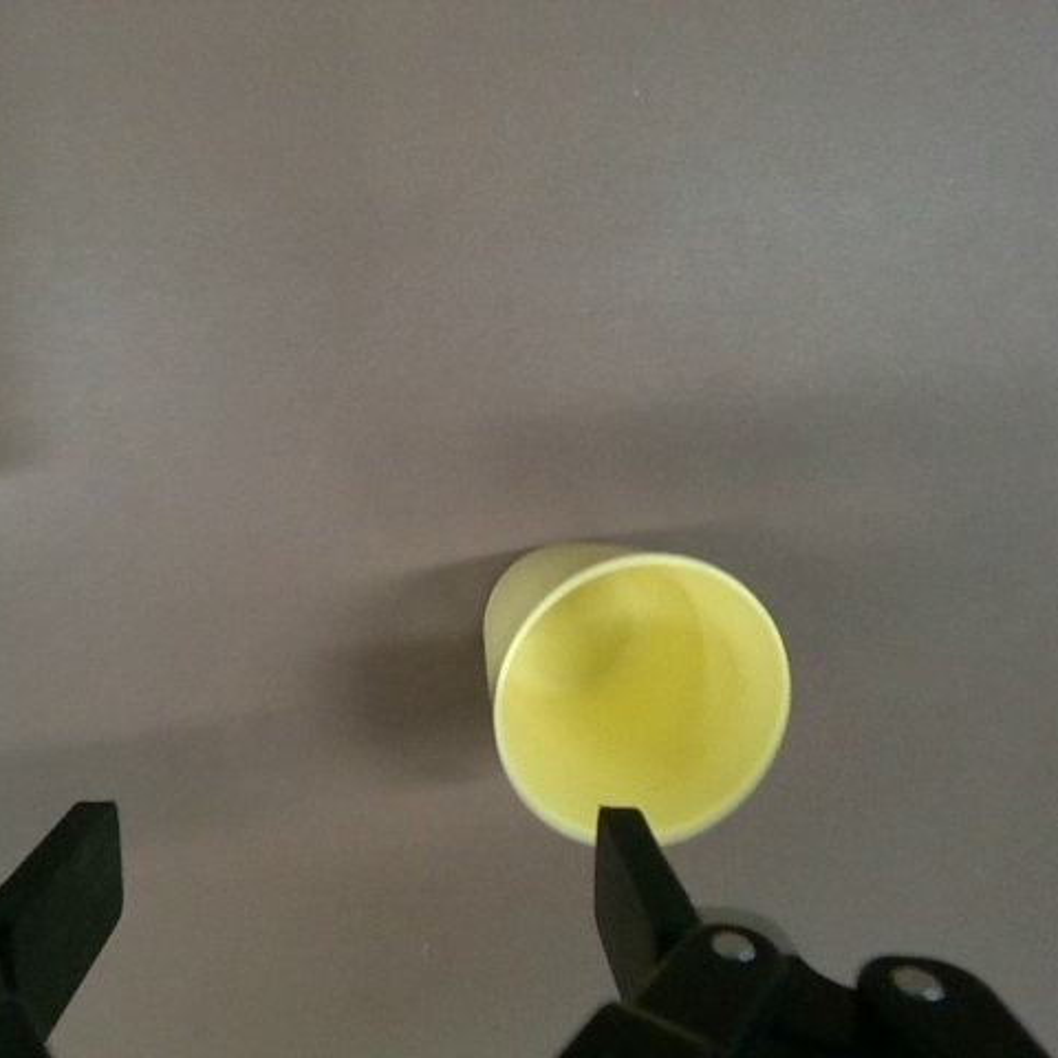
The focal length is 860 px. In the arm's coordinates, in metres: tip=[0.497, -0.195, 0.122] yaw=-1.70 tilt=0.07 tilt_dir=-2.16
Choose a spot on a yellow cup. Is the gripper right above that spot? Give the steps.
Yellow cup: pixel (635, 662)
Spot straight below the gripper: (356, 676)
Error right in the picture ≈ 0.093 m
Error up in the picture ≈ 0.005 m
Picture right, in the arm's axes = (cos(yaw), sin(yaw)) = (cos(-1.70), sin(-1.70)) = (-0.129, -0.992)
Picture up, in the arm's axes = (-sin(yaw), cos(yaw)) = (0.992, -0.129)
Move = error right · picture right + error up · picture up = 0.093 · (-0.129, -0.992) + 0.005 · (0.992, -0.129) = (-0.007, -0.093) m
New position = tip + move = (0.497, -0.195) + (-0.007, -0.093) = (0.490, -0.288) m
Length of the move = √((-0.007)² + (-0.093)²) = 0.093 m
Lined up (within 0.02 m)? 0.093 ≥ 0.02, so no
